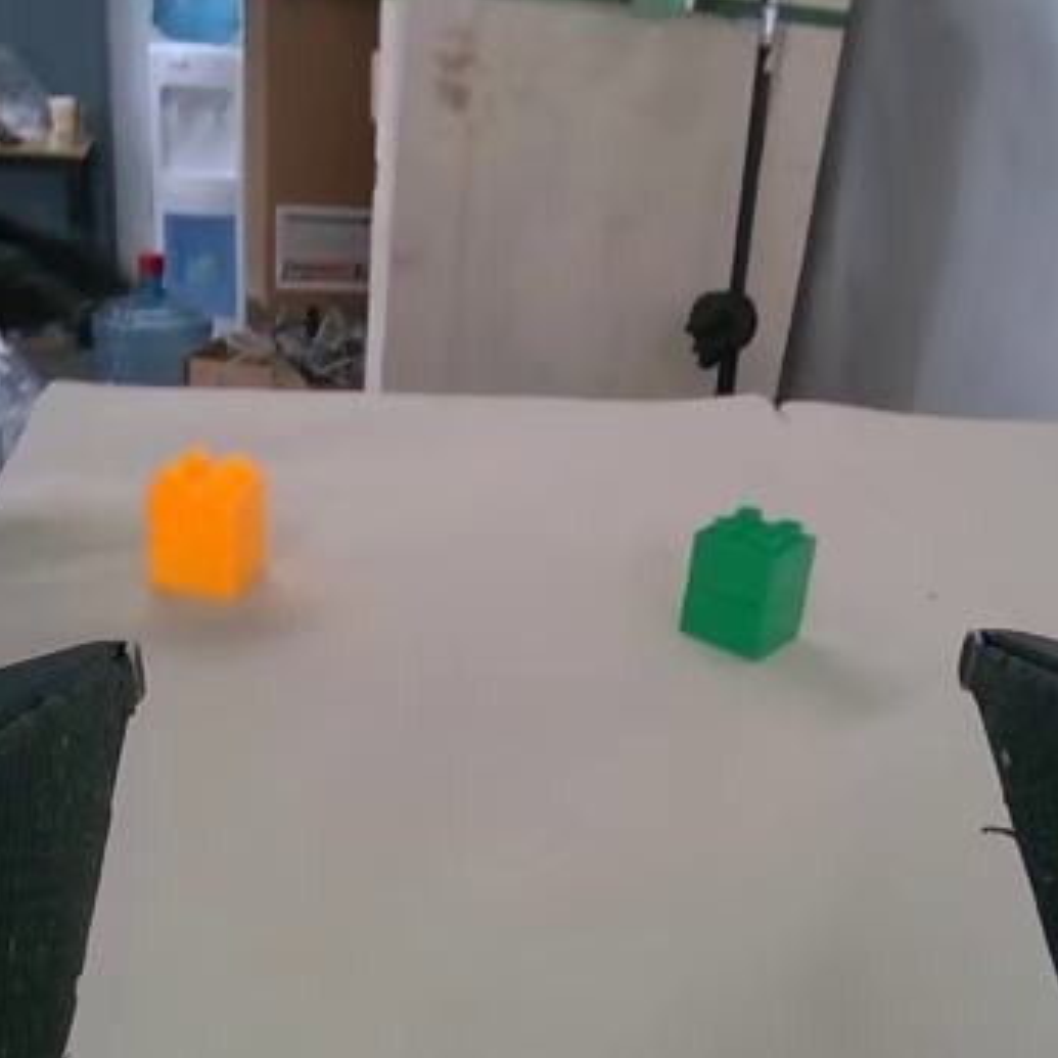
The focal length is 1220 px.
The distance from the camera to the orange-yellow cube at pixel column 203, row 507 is 15.8 inches.
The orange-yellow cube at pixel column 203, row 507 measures 1.5 inches across.
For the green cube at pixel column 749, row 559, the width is 1.5 inches.
